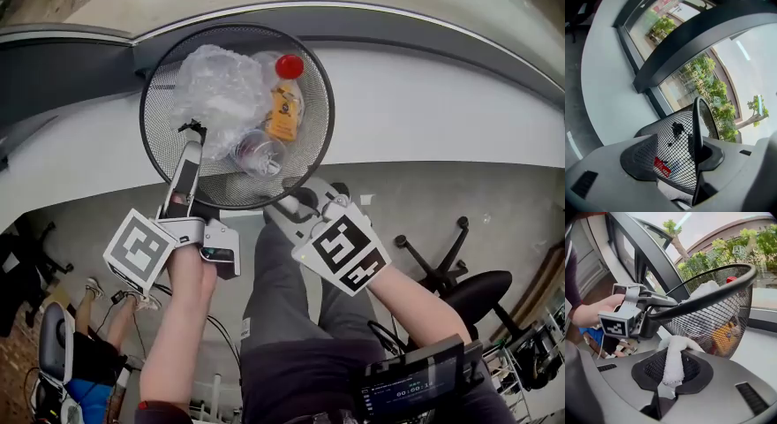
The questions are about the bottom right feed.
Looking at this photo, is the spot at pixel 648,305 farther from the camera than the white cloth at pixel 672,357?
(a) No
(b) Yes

b

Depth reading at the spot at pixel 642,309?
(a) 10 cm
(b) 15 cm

b

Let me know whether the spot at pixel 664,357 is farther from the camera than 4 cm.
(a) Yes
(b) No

a

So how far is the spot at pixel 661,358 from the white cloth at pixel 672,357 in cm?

2 cm

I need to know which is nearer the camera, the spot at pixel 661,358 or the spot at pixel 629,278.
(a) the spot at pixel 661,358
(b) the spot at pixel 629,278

a

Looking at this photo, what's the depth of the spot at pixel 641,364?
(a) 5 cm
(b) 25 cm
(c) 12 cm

a

